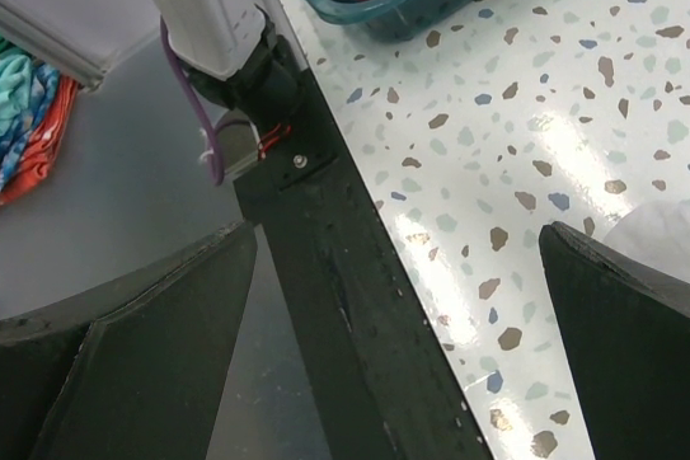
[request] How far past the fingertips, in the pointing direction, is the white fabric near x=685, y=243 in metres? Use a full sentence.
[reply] The fingertips would draw level with the white fabric near x=685, y=243 after a forward move of 0.10 m.
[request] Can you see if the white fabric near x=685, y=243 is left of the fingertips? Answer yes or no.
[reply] No.
